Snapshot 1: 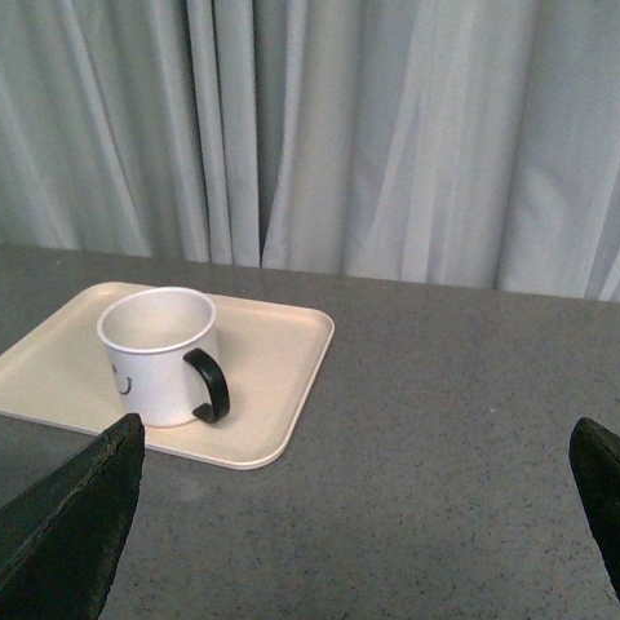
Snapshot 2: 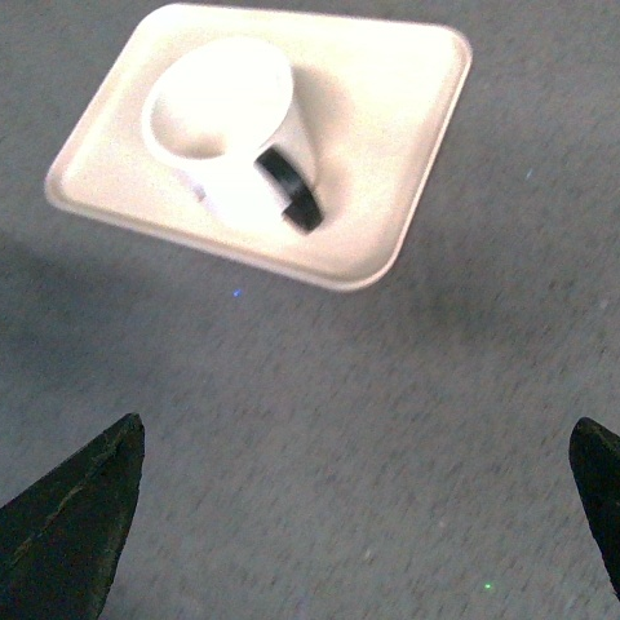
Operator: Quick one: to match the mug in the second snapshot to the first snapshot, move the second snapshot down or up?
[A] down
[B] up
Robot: A
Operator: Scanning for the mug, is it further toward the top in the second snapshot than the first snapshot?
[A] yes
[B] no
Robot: A
